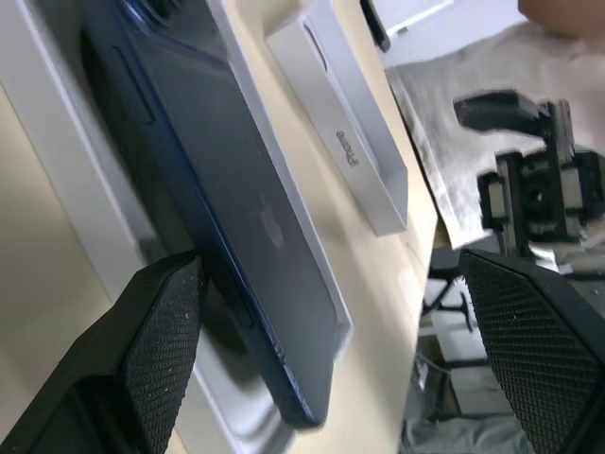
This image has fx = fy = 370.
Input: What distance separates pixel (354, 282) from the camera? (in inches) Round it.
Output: 10 in
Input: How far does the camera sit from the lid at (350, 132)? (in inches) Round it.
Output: 10 in
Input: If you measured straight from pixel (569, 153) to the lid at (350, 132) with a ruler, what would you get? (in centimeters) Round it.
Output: 13 cm
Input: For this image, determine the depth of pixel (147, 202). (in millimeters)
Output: 100 mm
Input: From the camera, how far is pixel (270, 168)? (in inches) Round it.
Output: 6 in
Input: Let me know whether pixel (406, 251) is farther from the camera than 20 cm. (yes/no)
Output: yes
